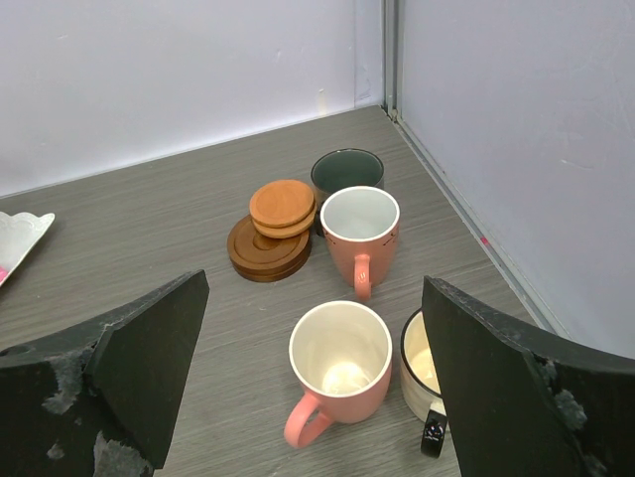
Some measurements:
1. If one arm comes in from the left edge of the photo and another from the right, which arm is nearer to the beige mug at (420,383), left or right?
right
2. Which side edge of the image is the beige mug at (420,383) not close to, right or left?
left
